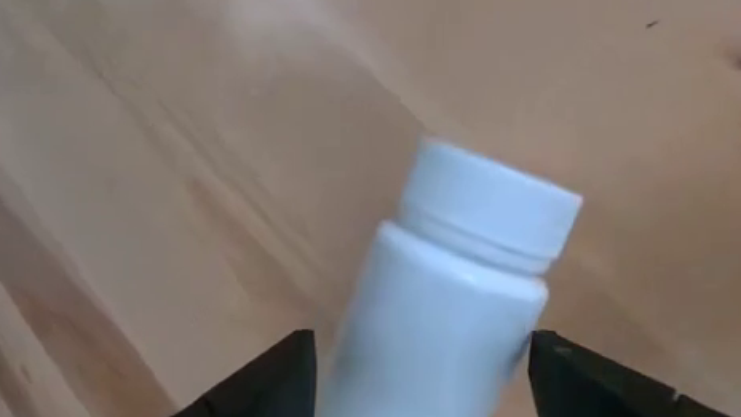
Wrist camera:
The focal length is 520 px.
> left/right distance from the fingertips to the white cap at (484, 206)
0.3 inches to the right
> In which direction and by how much should the end effector translate sideways to align with the white pill bottle?
0.1 inches to the right
> vertical offset, wrist-cam image, gripper line to the white pill bottle
0.7 inches up
